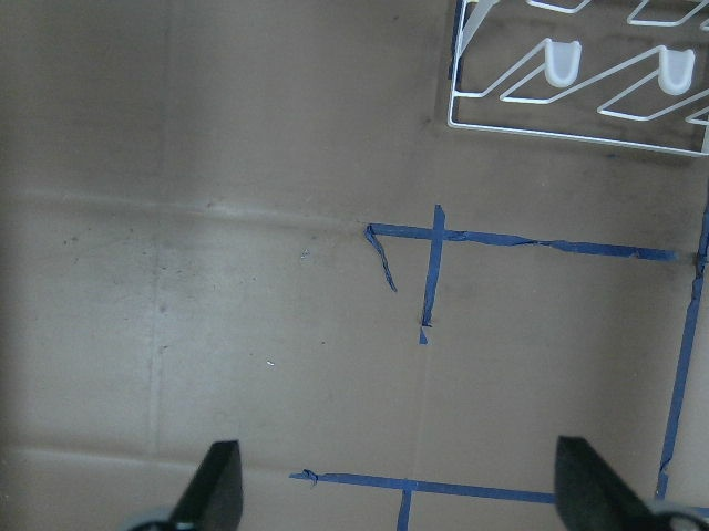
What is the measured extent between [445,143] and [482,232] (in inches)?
3.40

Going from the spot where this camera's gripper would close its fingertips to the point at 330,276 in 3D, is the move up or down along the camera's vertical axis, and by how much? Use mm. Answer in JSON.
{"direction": "up", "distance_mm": 48}

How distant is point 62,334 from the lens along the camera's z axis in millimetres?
476

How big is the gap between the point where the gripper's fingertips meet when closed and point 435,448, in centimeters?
35.0

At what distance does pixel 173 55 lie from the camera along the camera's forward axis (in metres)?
0.447

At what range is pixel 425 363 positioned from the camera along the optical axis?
0.475 metres

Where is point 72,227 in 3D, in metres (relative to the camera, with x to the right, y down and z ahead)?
(-0.262, -0.032, 0.465)

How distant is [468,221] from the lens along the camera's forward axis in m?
0.460

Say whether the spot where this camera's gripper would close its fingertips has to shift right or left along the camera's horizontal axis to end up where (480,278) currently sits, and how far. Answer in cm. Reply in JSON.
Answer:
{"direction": "right", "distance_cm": 9.8}

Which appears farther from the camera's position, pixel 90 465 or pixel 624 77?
pixel 90 465

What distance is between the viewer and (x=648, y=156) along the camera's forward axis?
0.452 meters

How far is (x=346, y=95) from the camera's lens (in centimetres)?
44.9

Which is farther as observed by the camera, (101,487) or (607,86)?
(101,487)

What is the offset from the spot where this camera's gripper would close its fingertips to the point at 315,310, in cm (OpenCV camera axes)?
(-5.3, -1.6, 31.1)

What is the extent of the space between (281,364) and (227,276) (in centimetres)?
9.6

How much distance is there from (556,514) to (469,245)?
276 millimetres

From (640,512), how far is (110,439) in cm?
49.5

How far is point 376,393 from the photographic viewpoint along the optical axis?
47.9 cm

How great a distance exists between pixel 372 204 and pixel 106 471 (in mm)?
362

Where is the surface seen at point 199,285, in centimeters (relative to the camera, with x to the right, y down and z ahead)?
(-14.7, 2.2, 46.9)

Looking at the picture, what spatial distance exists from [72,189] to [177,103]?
0.407 ft

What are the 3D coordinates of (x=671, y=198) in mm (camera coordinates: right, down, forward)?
(278, -57, 456)

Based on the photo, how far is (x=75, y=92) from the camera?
0.452 metres

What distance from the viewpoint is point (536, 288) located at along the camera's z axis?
466mm

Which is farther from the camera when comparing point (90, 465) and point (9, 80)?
point (90, 465)
